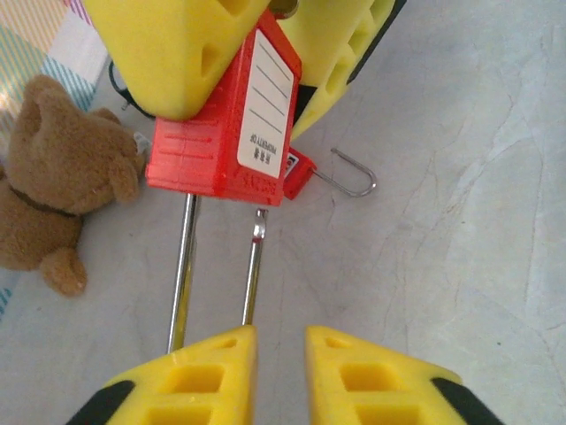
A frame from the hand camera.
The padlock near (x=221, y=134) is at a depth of 0.07 m.
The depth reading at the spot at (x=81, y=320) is 0.41 m.
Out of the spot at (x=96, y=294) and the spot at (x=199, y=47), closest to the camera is the spot at (x=199, y=47).
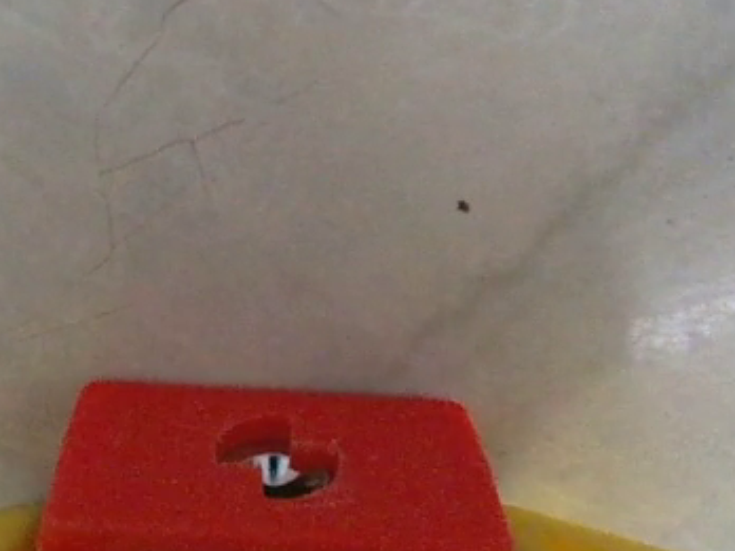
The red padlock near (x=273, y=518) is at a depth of 0.07 m.
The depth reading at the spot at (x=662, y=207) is 0.08 m.
